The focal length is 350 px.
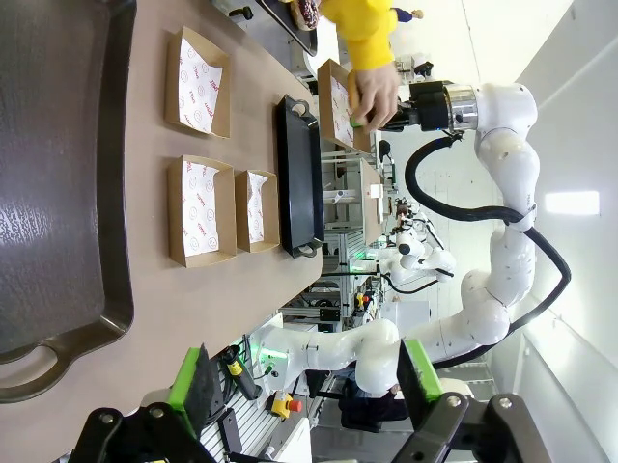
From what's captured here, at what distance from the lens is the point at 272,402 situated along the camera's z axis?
103.8cm

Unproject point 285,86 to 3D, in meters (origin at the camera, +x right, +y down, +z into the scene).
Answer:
(-0.060, -0.384, 0.839)

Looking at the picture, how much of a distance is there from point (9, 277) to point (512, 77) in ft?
16.47

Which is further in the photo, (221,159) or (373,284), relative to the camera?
(373,284)

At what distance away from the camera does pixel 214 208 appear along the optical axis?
0.54m

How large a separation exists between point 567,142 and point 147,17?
3.27 meters

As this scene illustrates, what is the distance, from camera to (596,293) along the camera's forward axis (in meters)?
1.94

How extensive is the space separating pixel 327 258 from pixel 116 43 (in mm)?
2320

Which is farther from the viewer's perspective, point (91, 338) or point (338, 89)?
point (338, 89)

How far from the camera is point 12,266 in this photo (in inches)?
8.39

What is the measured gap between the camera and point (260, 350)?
965 mm

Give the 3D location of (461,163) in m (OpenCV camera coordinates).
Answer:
(2.165, -1.034, 4.580)

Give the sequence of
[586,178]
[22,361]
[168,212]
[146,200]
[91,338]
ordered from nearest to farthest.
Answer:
[22,361] < [91,338] < [146,200] < [168,212] < [586,178]

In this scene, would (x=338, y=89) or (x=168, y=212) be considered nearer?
(x=168, y=212)

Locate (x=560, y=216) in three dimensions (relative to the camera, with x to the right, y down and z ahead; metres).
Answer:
(2.317, -0.181, 2.631)

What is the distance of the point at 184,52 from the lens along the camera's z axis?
1.441 feet

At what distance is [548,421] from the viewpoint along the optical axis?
2.30 meters

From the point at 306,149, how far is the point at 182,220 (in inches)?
24.42

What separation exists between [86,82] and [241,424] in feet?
2.88

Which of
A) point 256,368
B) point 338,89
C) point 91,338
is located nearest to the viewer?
point 91,338

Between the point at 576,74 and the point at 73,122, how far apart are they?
3234 mm

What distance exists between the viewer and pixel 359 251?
287.3 cm

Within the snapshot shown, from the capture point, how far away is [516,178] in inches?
20.27
